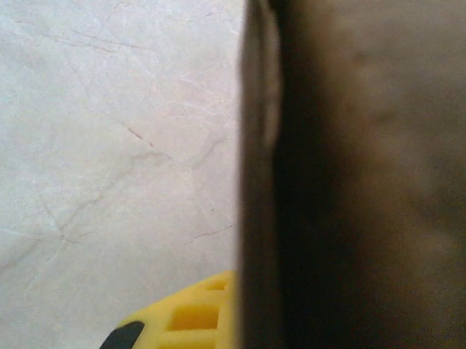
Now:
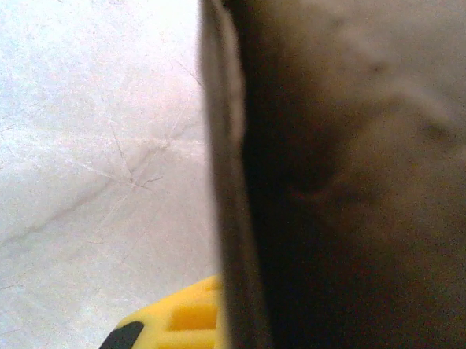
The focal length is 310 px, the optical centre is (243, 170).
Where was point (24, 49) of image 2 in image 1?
out of view
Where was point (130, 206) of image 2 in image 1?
[61, 263]
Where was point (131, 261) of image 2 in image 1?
[66, 320]
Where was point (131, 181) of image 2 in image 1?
[61, 237]
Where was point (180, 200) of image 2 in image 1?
[118, 249]
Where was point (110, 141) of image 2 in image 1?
[35, 202]
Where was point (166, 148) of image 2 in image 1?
[98, 200]
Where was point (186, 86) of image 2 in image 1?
[117, 136]
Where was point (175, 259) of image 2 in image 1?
[116, 311]
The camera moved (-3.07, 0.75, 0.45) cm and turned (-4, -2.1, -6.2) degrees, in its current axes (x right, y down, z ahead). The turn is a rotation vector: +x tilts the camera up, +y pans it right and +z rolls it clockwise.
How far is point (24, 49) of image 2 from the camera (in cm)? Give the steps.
In image 1: out of view, so can't triangulate
Estimated depth ≈ 12.2 cm
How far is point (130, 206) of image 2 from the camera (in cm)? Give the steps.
In image 1: (61, 263)
Lens distortion: small
With the camera's turn undone = (61, 263) rotated by (4, 2.1, 6.2) degrees = (71, 220)
Shift in x = 71 - 130 = -59 px
Pixels from centre = 71 - 243 = -172 px
Depth = (focal length * move right - pixels from centre * move ahead) / shift = (310 * (-3.07) - (-172) * 0.45) / (-59) = (-951.7 - (-77.4)) / (-59) = -874.3 / (-59) = 14.8 cm
